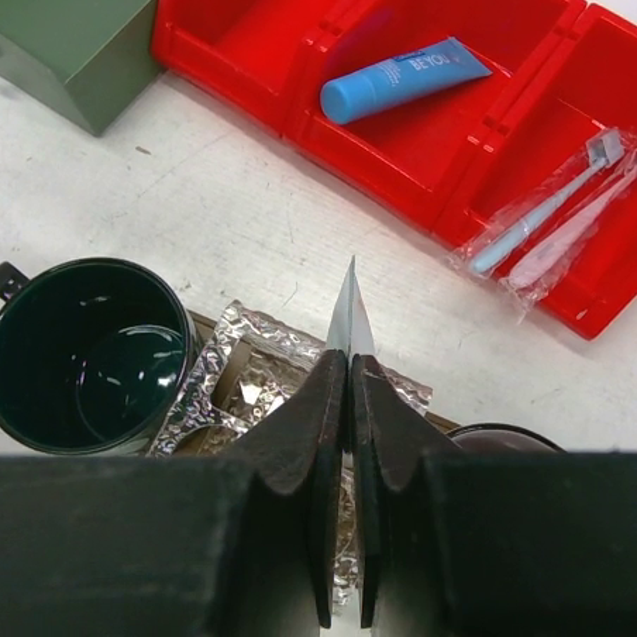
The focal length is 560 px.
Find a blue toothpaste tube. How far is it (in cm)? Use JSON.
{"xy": [403, 79], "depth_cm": 36.3}
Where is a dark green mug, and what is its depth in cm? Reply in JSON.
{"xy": [89, 354], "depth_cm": 30.9}
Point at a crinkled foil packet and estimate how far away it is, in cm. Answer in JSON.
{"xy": [255, 361], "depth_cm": 24.2}
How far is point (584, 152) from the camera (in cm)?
37.4
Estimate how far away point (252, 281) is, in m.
0.369
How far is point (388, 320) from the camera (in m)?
0.362
